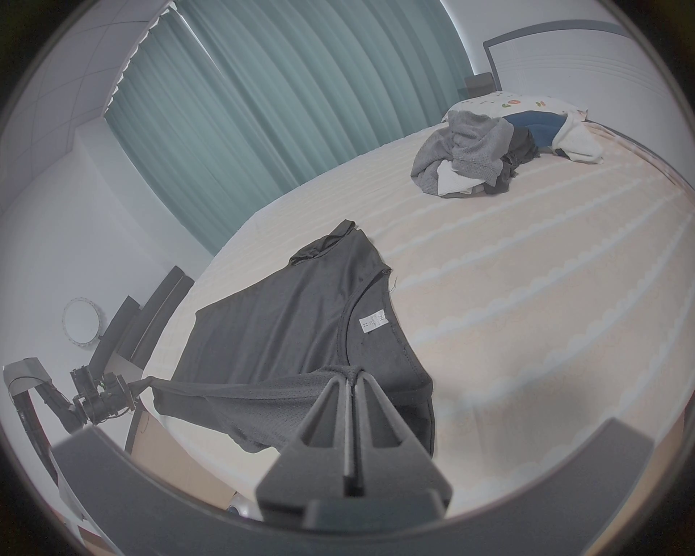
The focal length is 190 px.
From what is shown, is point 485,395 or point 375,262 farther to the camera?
point 375,262

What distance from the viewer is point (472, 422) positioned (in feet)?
0.37

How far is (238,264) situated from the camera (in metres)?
0.66

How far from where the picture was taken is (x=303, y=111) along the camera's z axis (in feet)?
3.69

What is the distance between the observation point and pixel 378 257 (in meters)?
0.29

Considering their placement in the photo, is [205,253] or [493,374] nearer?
[493,374]

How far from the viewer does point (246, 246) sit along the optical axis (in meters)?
0.78

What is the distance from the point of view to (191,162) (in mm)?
1353

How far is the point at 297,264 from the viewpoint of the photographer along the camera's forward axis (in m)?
0.41

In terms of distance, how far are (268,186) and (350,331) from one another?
1.82 m

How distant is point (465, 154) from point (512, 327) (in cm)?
29.1

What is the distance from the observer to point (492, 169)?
23.7cm

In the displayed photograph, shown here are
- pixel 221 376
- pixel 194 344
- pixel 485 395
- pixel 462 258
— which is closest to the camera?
pixel 485 395

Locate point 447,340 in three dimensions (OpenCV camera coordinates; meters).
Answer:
(0.102, 0.064, 0.172)

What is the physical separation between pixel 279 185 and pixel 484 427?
192.2cm

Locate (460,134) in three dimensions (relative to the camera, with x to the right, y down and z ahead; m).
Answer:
(0.225, -0.283, 0.279)

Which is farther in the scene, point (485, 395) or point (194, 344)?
point (194, 344)

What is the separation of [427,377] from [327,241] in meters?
0.32

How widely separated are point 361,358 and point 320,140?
1.64 meters

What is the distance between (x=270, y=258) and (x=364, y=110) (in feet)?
4.54

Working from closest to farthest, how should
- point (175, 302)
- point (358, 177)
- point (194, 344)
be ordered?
1. point (194, 344)
2. point (358, 177)
3. point (175, 302)

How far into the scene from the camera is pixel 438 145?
0.34 meters

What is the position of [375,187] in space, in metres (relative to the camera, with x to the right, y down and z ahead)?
(0.086, -0.276, 0.535)
